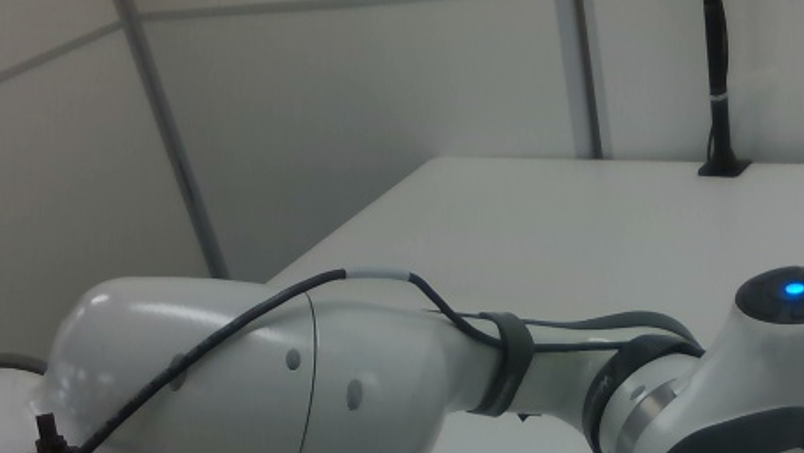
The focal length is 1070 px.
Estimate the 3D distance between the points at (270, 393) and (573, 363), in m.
0.250
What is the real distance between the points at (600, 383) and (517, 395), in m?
0.054
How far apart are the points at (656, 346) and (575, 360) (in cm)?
5.3
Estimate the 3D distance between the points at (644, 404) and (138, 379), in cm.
29.8
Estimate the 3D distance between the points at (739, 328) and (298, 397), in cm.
26.3
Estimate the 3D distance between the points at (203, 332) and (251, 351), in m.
0.023
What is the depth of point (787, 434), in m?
0.609
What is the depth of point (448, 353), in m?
0.582
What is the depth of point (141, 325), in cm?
48.6
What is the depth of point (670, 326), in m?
0.713
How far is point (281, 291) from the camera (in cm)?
53.2
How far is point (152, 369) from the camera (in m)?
0.482
